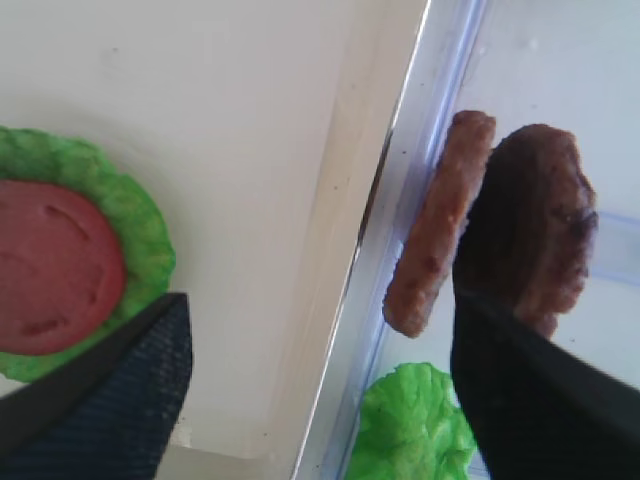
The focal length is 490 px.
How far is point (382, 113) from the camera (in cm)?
23.4
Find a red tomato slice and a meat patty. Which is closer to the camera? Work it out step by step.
Red tomato slice: at (63, 270), depth: about 21.7 cm
Meat patty: at (423, 265), depth: about 15.3 cm
Comparison: 15.3 < 21.7
Closer: meat patty
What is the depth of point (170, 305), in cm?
10.8
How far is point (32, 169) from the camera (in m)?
0.216
